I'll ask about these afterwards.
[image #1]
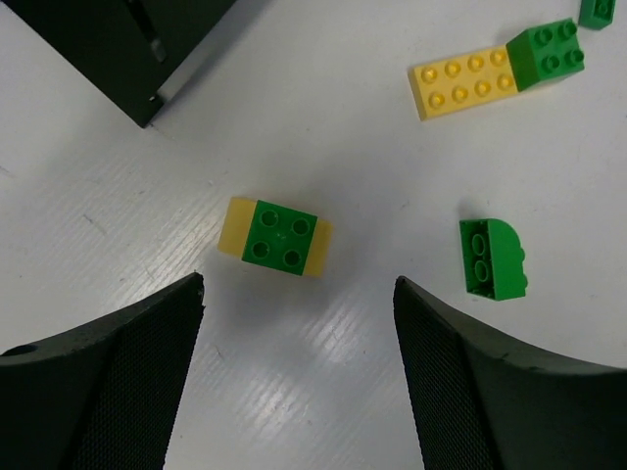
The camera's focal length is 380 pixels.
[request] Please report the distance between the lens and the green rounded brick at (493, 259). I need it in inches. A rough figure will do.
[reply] It's about 9 in away.
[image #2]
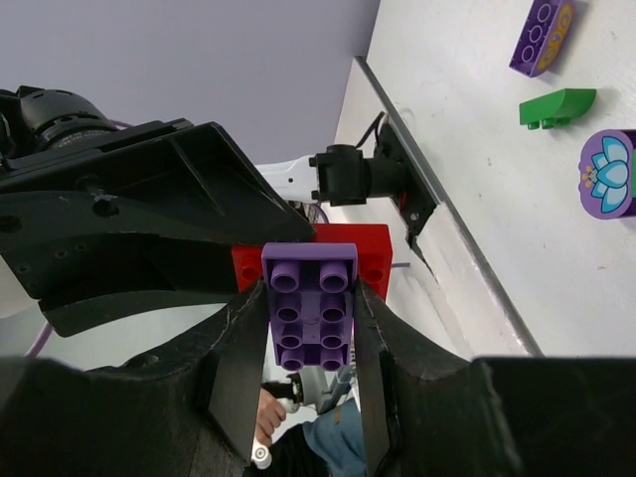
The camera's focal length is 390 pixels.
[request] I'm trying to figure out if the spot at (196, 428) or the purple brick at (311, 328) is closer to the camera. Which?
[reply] That would be the spot at (196, 428).
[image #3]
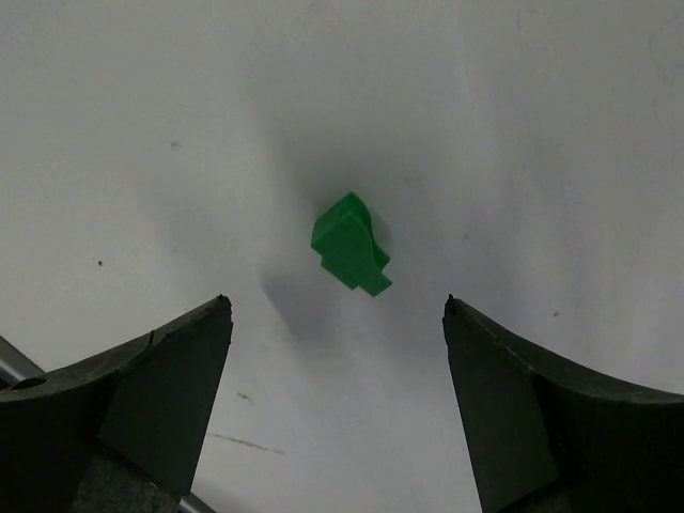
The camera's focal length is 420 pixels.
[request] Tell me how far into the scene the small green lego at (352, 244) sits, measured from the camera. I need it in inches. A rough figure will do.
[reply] Maybe 6 in.
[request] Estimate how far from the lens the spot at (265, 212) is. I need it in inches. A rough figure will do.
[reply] 6 in.
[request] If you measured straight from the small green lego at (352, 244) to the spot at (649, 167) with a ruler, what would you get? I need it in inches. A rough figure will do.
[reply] Around 4 in.
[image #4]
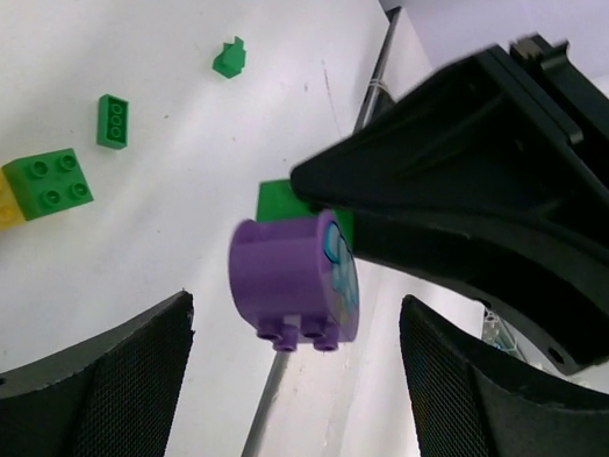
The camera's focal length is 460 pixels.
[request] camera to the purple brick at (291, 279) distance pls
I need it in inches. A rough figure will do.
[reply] I'd estimate 6 in.
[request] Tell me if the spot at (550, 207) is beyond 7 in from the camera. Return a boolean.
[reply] False
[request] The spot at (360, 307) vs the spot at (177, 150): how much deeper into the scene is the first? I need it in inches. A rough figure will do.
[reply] The spot at (360, 307) is 8 in farther back.
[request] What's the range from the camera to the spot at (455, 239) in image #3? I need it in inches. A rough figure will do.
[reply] Depth: 6 in.
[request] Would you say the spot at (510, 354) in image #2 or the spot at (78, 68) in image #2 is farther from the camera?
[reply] I'd go with the spot at (78, 68) in image #2.
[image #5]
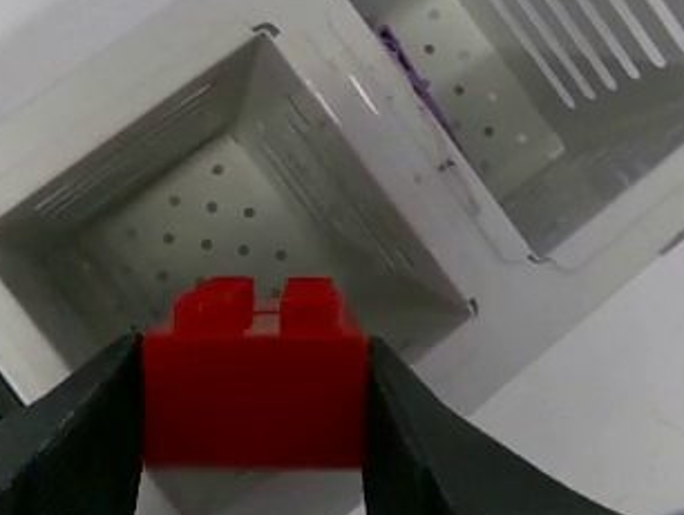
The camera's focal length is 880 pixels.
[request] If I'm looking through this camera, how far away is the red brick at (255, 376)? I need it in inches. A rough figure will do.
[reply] Somewhere near 5 in.
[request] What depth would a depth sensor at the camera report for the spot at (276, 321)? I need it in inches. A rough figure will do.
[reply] 6 in.
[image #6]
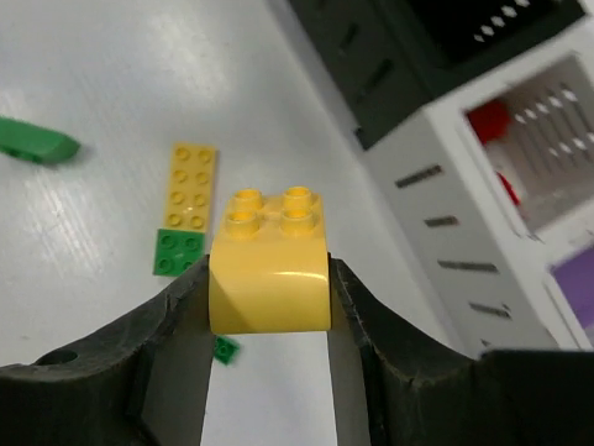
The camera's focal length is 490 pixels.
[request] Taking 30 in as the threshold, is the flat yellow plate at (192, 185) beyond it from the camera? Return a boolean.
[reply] False
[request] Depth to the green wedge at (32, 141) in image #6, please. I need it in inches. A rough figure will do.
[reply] Approximately 12 in.
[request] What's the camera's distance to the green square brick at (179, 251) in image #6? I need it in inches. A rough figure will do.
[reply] Close to 13 in.
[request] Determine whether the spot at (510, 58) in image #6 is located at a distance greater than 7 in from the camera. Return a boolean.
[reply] True
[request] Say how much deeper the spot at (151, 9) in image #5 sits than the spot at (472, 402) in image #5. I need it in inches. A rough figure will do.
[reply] Close to 5 in.
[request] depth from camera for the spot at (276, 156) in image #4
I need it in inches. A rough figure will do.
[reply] Maybe 17 in.
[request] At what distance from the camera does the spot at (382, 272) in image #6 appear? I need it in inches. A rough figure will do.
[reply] About 15 in from the camera.
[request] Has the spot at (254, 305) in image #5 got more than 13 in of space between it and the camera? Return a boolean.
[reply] False
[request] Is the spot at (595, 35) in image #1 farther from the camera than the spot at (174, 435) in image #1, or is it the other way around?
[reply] The spot at (595, 35) in image #1 is further away.
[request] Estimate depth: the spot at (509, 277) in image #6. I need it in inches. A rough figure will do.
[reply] Around 10 in.
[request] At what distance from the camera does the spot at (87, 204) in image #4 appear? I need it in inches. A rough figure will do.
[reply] I'd say 11 in.
